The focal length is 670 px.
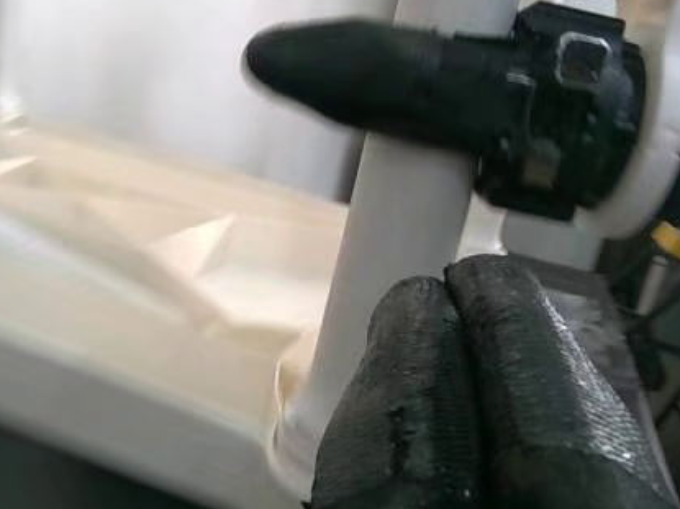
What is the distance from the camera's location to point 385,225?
0.202m

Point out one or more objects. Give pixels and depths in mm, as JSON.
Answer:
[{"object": "leg", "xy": [426, 162], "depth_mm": 199}]

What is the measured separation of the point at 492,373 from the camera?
6.6 centimetres

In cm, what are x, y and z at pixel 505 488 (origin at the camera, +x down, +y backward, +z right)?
(2.1, -6.0, 1.5)

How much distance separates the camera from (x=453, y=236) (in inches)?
8.11

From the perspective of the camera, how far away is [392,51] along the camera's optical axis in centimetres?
18.0

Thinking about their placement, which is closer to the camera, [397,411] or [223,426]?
[397,411]

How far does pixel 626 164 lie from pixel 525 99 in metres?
0.037

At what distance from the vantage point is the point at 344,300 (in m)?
0.207

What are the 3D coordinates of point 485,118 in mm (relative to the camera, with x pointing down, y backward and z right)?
(-38, -183, 41)

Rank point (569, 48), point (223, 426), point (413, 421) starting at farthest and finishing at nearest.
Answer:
point (223, 426)
point (569, 48)
point (413, 421)

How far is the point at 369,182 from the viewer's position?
0.207m

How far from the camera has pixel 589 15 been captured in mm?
191

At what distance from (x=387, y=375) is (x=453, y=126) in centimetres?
12.8

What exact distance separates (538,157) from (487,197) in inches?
0.86

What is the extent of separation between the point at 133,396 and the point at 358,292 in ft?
0.384

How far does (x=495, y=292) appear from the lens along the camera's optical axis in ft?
0.257
